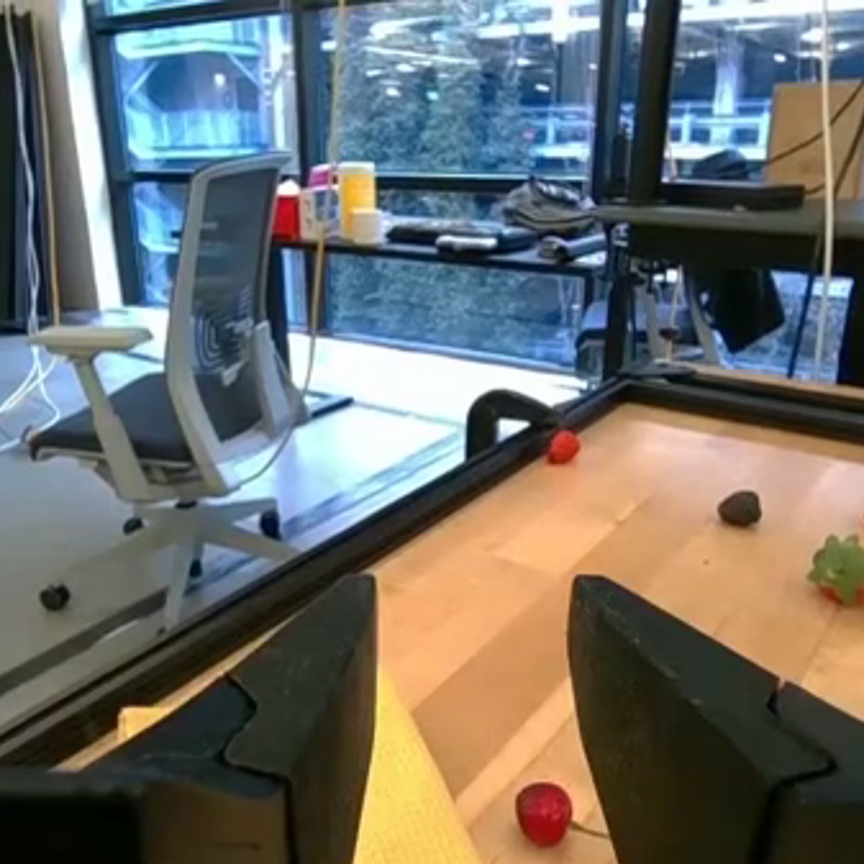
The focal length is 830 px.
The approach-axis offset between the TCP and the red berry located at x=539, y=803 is 15.6 cm.
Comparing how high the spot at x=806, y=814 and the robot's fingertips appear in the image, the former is lower.
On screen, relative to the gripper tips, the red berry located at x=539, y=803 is lower.
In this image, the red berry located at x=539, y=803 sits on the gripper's right.
